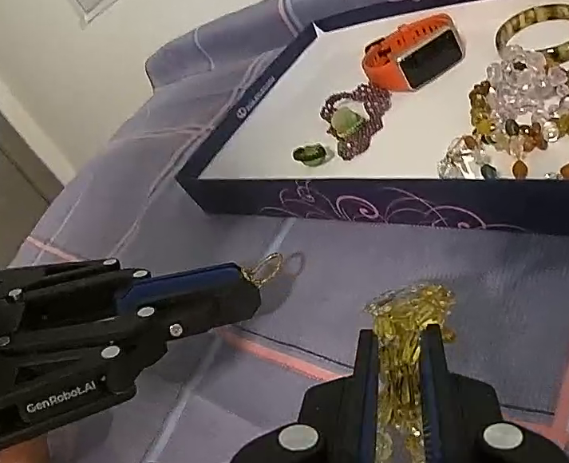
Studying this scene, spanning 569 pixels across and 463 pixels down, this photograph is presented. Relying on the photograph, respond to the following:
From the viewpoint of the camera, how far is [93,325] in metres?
0.175

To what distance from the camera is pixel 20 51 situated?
40.85 inches

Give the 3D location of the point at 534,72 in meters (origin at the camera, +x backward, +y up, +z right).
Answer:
(-0.197, 0.075, 0.113)

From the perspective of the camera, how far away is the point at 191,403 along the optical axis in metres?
0.218

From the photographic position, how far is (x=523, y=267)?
0.537 feet

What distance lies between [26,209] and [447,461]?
5.168 feet

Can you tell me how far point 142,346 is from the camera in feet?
0.559

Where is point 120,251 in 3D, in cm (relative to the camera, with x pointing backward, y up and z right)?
(-36.7, -1.6, -12.9)

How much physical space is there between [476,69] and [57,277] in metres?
0.254

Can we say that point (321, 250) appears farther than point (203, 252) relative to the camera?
No

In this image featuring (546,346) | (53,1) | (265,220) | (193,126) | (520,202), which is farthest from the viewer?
(53,1)

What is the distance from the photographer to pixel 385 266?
8.07 inches

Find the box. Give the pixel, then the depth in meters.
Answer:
(473, 215), 0.181 meters

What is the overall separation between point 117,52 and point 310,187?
2.274 ft

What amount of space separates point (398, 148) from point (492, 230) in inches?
3.37

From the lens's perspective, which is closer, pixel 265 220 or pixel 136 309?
pixel 136 309

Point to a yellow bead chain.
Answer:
[405,310]

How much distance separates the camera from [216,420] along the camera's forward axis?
202 millimetres

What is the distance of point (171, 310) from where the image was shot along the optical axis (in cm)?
19.0
